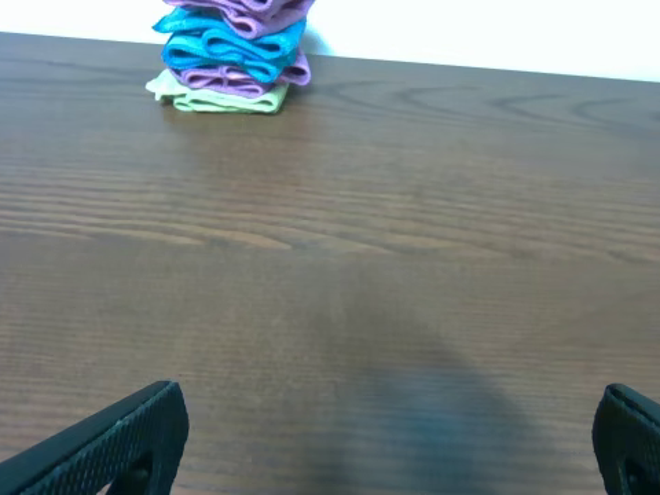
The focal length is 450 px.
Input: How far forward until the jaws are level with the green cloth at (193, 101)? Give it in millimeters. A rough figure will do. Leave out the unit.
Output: 380
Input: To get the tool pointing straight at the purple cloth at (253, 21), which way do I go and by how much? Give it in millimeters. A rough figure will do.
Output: left: 114, then up: 80
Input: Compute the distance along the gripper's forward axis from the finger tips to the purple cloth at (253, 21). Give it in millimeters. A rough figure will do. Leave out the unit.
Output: 355
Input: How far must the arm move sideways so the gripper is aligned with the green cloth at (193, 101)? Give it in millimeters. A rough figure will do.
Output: left: 189
